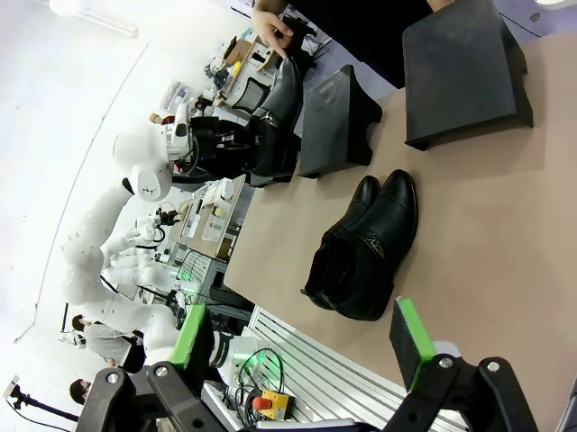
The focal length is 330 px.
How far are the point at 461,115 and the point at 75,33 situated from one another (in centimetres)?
638.9

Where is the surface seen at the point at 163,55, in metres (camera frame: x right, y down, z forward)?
(-2.323, -3.094, 5.184)

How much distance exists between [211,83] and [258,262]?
222.70 inches

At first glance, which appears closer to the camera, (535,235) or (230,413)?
(535,235)

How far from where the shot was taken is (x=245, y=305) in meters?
2.294

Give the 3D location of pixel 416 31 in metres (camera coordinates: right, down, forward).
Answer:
(0.241, -0.362, 0.510)

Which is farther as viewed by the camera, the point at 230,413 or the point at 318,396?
the point at 230,413

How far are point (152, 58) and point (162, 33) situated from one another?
52.5 cm

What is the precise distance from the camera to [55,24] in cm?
394.5

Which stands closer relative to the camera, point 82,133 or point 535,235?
point 535,235

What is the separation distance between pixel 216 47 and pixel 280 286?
5903 mm

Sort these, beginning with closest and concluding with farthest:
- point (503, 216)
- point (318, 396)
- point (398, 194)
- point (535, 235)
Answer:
point (535, 235)
point (503, 216)
point (398, 194)
point (318, 396)

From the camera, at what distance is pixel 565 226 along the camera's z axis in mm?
299

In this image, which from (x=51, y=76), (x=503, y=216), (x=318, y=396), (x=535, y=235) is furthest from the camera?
(x=51, y=76)

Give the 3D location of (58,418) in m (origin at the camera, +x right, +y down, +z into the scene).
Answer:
(-2.410, 2.042, 2.328)

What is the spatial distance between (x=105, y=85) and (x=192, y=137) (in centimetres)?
537.5

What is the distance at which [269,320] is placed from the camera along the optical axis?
113.0 cm

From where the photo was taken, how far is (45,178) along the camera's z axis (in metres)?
4.051

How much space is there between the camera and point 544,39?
367 mm

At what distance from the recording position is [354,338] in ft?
1.826

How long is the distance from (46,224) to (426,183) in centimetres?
529.3

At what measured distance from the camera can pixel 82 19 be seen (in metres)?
4.233

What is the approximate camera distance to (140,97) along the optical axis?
16.422 feet
